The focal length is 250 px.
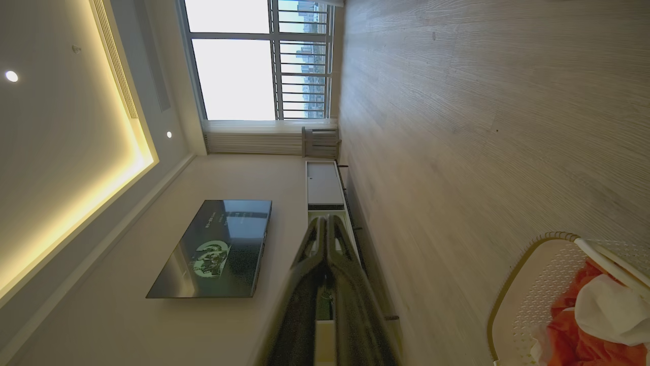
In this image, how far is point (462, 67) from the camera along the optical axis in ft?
2.641

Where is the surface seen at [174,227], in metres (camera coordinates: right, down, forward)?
(-1.556, 0.454, 2.621)

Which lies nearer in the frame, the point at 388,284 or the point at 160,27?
the point at 388,284

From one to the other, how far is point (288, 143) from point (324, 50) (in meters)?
1.533

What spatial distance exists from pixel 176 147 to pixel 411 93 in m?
3.877

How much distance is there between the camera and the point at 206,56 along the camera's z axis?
13.625 ft

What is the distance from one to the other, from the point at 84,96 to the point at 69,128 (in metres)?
0.427

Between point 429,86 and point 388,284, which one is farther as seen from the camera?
point 388,284

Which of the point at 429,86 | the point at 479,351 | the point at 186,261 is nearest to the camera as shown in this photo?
the point at 479,351

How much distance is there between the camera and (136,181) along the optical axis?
3032 mm

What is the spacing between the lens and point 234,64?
4173mm

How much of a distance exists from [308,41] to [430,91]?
3432 millimetres

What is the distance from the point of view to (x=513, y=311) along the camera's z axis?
442mm

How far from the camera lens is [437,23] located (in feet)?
3.123

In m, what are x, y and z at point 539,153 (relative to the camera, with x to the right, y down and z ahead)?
(0.463, -0.065, 0.535)

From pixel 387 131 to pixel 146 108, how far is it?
3.407 meters

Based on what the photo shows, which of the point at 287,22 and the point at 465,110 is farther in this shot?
the point at 287,22

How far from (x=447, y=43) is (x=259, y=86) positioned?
3910 millimetres

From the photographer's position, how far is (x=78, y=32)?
8.376 feet

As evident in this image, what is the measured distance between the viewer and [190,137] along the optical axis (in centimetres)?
422.0

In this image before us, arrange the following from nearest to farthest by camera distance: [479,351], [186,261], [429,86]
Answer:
[479,351] → [429,86] → [186,261]

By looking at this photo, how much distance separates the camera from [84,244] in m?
2.288

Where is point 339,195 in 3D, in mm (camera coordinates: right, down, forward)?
(144, 109, 2330)
